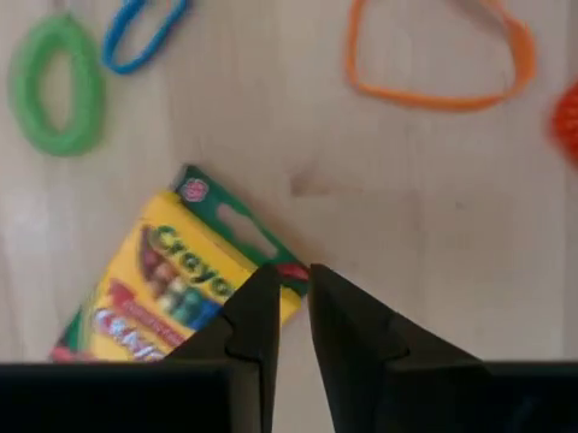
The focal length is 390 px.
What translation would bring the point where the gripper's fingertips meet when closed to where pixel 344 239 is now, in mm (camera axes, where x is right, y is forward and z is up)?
(19, 42, 9)

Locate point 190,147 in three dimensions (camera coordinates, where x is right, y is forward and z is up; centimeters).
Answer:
(-4.0, 15.4, 2.8)

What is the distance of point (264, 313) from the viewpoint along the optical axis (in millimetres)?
74

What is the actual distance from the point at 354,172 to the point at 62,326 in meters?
0.151

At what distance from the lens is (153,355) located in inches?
6.17

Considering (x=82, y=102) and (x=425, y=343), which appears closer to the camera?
(x=425, y=343)

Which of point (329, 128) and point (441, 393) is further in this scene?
point (329, 128)

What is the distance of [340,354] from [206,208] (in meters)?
0.092

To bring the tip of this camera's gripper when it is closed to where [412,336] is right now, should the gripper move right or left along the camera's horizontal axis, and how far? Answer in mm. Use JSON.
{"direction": "right", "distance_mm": 18}

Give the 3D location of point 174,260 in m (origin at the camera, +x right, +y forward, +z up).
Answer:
(-0.045, 0.150, -0.017)

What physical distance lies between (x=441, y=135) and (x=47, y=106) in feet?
0.521

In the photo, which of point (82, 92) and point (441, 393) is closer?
point (441, 393)

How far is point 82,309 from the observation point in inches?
6.37

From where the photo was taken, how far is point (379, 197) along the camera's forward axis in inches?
5.81

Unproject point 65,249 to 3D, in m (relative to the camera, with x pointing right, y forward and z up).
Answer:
(-0.101, 0.170, -0.015)

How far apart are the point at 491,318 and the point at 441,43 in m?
0.100

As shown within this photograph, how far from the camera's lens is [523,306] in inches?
5.79

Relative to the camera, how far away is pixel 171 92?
15.2cm

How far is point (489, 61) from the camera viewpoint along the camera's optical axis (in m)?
0.135

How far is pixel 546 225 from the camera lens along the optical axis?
142mm

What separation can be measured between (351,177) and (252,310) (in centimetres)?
8.5

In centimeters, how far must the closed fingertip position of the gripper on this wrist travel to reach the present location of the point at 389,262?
5.4

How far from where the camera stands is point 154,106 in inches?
6.05

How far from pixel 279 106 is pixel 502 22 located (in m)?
0.078

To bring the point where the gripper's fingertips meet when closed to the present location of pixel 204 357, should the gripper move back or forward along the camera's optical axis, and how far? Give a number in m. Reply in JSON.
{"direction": "back", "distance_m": 0.052}
